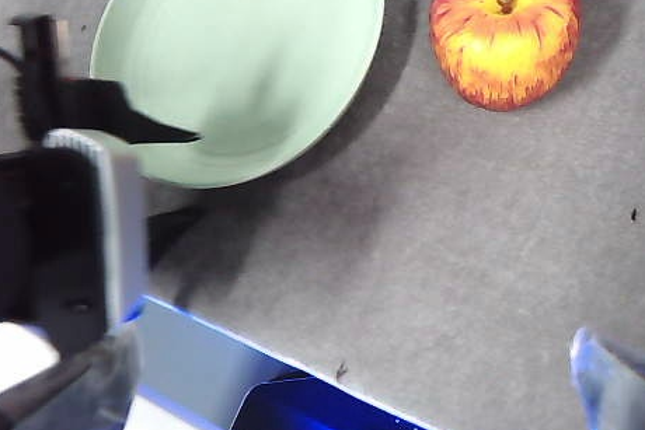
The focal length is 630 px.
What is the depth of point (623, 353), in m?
0.121
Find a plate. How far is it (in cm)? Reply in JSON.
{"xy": [254, 17], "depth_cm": 41.4}
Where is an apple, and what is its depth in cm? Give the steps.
Pixel: (505, 24)
Endpoints: (429, 24), (579, 24)
Apparent size = 579 - 429 = 150 px
Actual size: about 6.7 cm
Distance = focal length * actual size / apparent size = 630 * 6.7 / 150 = 28.1 cm
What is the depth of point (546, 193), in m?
0.316
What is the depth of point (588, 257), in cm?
30.1
